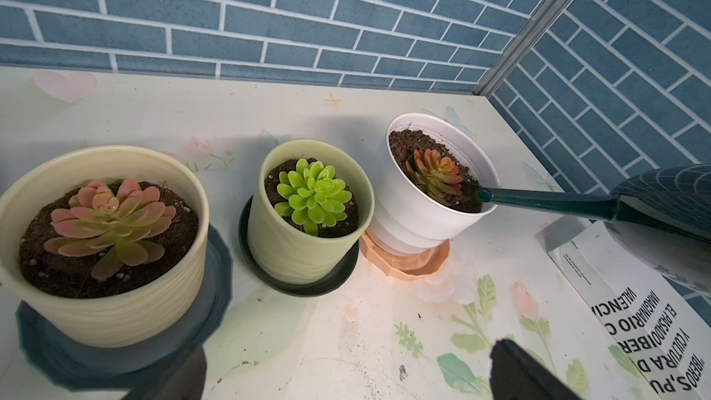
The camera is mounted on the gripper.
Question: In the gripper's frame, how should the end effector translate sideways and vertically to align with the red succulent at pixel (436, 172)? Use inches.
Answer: Shift 3.5 inches right and 1.7 inches down.

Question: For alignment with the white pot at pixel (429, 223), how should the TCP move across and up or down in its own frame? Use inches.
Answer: Move the gripper 3.0 inches right and 2.9 inches down.

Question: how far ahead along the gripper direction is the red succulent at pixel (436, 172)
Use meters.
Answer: I'd say 0.204 meters.

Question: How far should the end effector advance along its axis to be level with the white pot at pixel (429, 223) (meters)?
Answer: Something like 0.164 meters.

